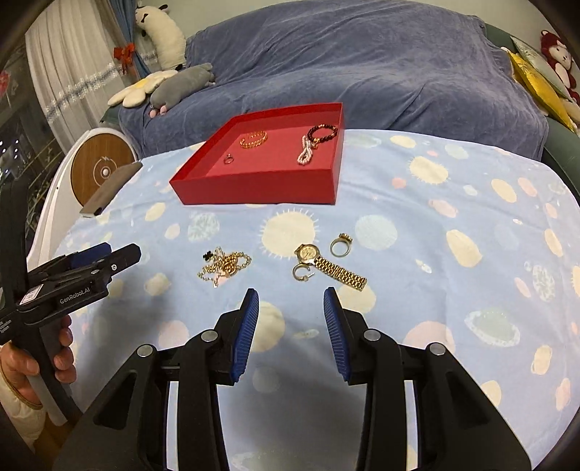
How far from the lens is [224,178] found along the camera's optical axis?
0.863 ft

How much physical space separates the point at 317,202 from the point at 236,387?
0.696 ft

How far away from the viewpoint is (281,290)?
203 millimetres

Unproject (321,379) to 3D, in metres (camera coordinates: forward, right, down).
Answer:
(0.143, 0.024, 0.110)

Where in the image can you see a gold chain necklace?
(225, 266)

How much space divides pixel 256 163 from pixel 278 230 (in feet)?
0.55

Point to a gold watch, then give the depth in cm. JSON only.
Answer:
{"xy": [328, 266], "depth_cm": 20.9}

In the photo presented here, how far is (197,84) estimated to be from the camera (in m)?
1.01

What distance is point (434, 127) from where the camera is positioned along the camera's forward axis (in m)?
0.61

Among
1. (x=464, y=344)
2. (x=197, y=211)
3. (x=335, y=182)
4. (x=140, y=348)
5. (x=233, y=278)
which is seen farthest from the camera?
(x=197, y=211)

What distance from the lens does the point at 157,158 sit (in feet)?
1.68

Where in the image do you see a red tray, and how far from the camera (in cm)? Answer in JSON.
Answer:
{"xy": [261, 190], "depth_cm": 26.6}

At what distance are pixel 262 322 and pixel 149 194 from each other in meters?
0.36

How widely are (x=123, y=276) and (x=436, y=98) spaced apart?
99.1 cm

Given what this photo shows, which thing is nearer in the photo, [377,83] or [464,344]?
[464,344]

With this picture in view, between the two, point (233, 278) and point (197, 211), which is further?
point (197, 211)

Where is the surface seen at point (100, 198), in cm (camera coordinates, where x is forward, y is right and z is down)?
(43.3, -51.0, -9.8)

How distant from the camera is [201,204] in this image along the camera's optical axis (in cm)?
31.5

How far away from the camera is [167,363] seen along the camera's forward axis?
0.06 meters

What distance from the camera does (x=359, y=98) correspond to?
0.66 meters
